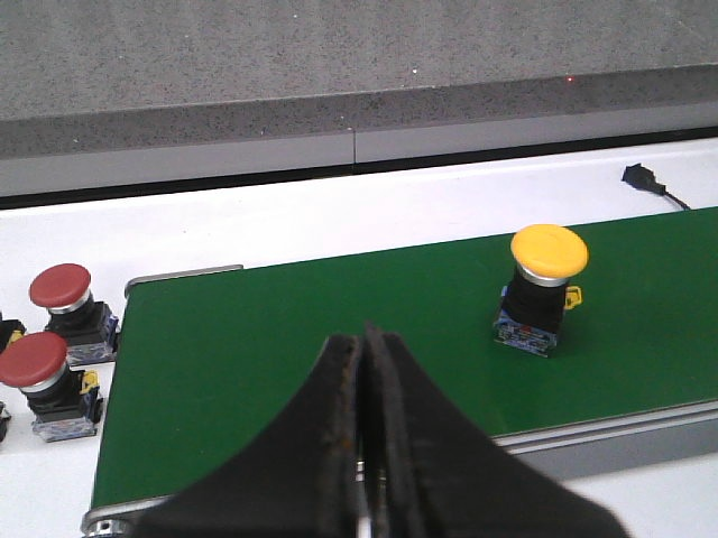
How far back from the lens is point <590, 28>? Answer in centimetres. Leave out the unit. 60
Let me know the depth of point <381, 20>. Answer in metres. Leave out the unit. 0.63
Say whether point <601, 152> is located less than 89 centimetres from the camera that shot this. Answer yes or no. yes
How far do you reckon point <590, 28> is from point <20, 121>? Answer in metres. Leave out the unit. 0.57
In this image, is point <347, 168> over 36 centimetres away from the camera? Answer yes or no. yes
